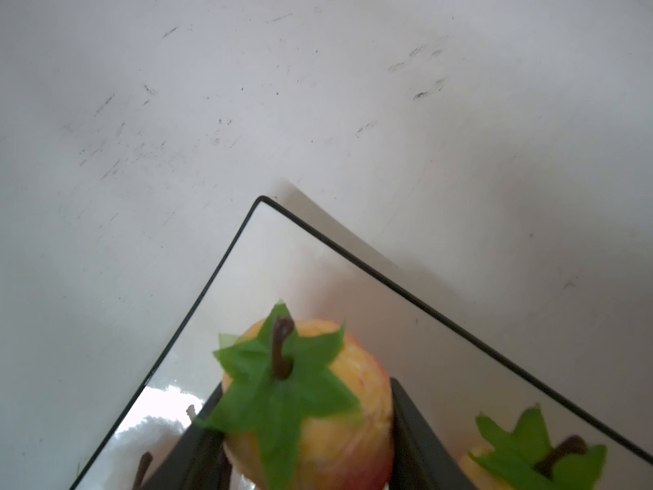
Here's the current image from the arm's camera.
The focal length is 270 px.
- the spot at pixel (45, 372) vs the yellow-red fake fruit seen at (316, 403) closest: The yellow-red fake fruit seen at (316, 403).
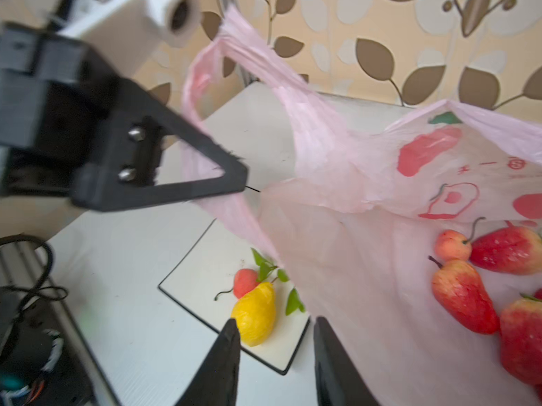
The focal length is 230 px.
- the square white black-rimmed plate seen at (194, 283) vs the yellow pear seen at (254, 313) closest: The yellow pear.
